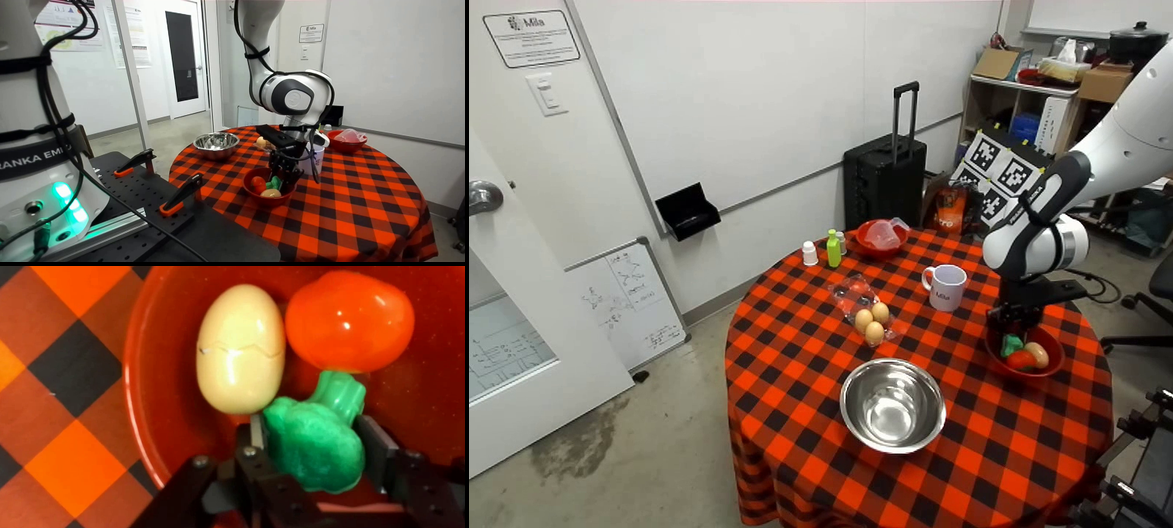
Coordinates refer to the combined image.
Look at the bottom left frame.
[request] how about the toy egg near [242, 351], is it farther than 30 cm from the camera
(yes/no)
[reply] no
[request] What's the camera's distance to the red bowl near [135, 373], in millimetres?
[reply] I'd say 149 mm.
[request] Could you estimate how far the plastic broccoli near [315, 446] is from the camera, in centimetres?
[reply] Maybe 14.2 cm.
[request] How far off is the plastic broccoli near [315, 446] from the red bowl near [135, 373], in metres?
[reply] I get 0.089 m.
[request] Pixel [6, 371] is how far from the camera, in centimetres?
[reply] Around 19.6 cm.
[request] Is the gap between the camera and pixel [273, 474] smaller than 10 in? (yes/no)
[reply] yes
